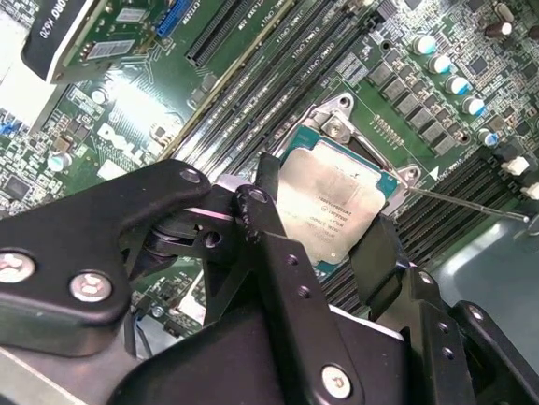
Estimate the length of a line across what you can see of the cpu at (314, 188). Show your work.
True span ≈ 4.5 cm
Endpoints: (281, 158), (364, 233)
Apparent span = sqrt((364 - 281)^2 + (233 - 158)^2) = 112 px
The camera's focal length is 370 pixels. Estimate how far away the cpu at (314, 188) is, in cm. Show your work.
Depth = focal length * true span / apparent span = 370 * 4.5 / 112 = 14.9 cm
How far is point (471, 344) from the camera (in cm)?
10.6
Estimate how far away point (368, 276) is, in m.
0.137
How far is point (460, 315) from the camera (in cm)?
11.1
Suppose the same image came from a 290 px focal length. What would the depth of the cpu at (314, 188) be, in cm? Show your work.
Depth = focal length * true span / apparent span = 290 * 4.5 / 112 = 11.7 cm
